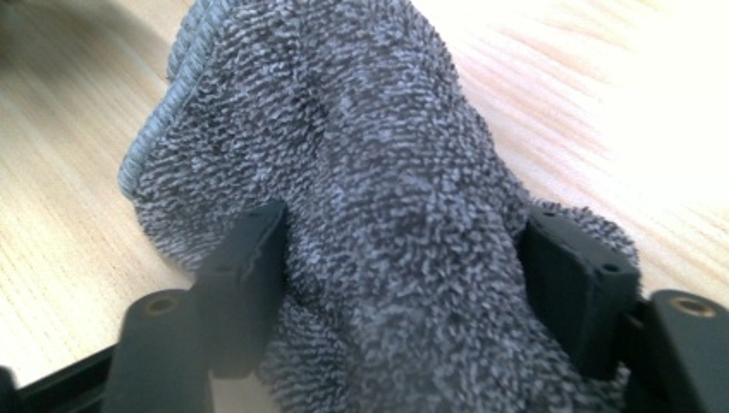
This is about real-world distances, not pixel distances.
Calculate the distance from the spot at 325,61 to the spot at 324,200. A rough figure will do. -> Approximately 3 centimetres.
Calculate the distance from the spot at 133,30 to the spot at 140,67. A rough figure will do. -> Approximately 2 centimetres.
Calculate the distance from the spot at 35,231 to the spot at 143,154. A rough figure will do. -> Approximately 5 centimetres.
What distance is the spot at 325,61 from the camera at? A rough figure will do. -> Approximately 8 centimetres.
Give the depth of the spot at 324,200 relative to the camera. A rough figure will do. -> Approximately 8 centimetres.
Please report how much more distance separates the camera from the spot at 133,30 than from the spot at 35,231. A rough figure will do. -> Approximately 3 centimetres.
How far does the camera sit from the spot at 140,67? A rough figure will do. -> Approximately 14 centimetres.
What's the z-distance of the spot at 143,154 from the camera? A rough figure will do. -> Approximately 9 centimetres.
